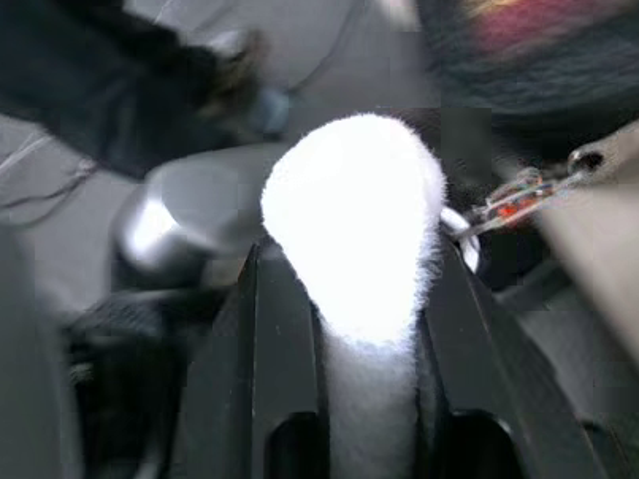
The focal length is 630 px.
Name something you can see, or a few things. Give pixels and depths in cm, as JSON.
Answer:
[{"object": "white fluffy tuft", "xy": [352, 210], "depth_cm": 7.1}]

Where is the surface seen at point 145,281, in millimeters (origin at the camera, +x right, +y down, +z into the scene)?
(-117, 28, 413)

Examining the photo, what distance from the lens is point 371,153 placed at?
0.074 m

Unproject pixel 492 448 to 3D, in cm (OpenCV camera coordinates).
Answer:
(1.7, 2.0, 6.2)

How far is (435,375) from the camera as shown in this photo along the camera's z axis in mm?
65

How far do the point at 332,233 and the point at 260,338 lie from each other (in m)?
0.014

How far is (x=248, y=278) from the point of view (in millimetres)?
76

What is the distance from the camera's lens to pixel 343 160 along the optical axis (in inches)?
2.90

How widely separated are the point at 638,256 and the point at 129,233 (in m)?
0.327

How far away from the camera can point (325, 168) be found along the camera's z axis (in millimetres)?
74

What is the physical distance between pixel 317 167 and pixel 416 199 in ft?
0.040

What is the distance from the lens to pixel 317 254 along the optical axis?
7.1cm

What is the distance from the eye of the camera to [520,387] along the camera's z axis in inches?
2.54

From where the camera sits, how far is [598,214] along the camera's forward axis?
0.167m
